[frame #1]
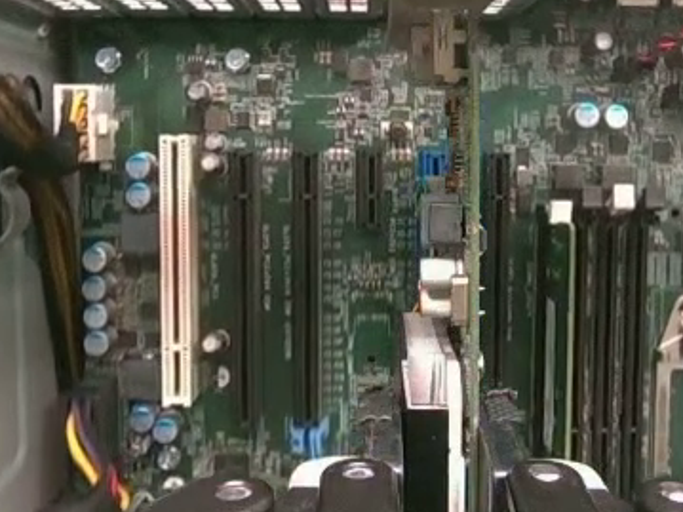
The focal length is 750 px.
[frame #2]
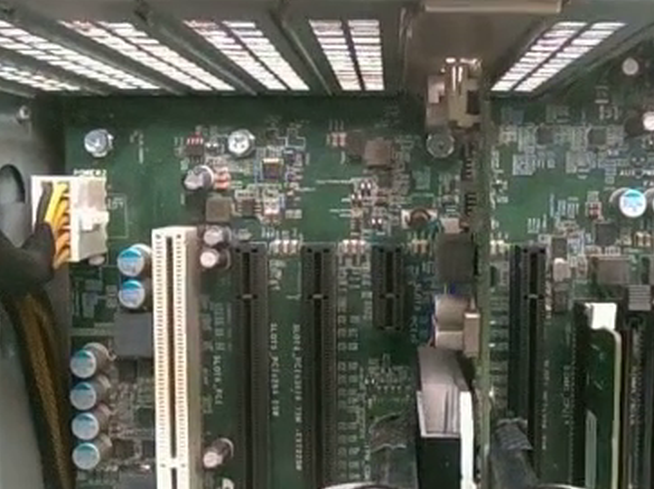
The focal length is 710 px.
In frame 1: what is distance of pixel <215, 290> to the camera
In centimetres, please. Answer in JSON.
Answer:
{"estimate_cm": 25.1}
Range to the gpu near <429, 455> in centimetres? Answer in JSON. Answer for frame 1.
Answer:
{"estimate_cm": 13.2}
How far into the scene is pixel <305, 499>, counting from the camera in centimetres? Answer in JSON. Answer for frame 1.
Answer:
{"estimate_cm": 10.8}
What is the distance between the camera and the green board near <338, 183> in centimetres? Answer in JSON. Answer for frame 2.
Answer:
{"estimate_cm": 21.1}
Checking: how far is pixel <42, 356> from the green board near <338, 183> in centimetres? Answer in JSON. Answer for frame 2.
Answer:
{"estimate_cm": 9.6}
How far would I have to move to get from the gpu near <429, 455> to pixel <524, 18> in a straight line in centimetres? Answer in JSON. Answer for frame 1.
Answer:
{"estimate_cm": 16.2}
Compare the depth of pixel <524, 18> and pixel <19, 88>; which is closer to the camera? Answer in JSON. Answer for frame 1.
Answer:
{"estimate": "pixel <19, 88>"}
